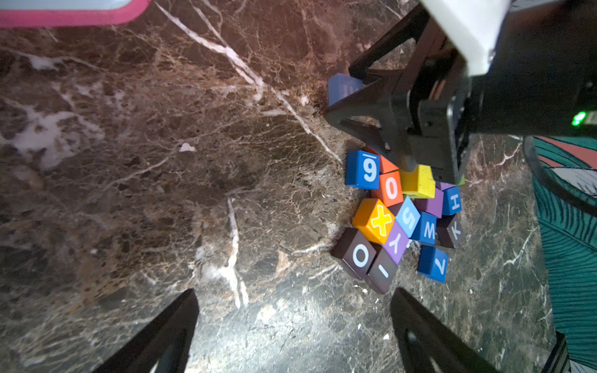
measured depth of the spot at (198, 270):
13.3 cm
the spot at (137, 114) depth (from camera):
12.3 cm
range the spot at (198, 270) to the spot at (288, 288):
6.8 cm
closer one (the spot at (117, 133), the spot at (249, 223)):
the spot at (117, 133)
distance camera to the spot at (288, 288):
16.2 cm
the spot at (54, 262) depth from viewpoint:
10.3 cm
